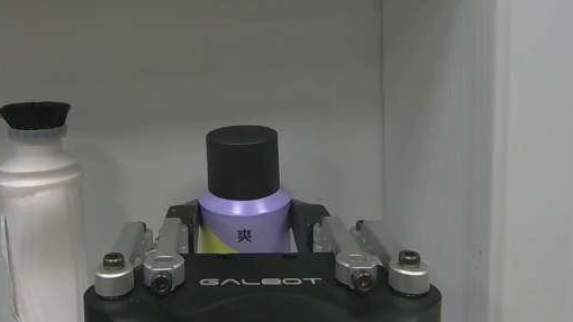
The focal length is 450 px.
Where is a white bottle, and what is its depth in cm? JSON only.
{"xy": [43, 237], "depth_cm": 20.3}
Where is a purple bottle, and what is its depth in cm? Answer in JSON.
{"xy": [245, 203], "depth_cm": 20.6}
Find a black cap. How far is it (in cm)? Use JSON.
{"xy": [242, 153], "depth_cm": 20.3}
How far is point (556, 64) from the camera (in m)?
0.15
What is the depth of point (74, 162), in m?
0.21
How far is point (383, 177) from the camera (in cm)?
27.7
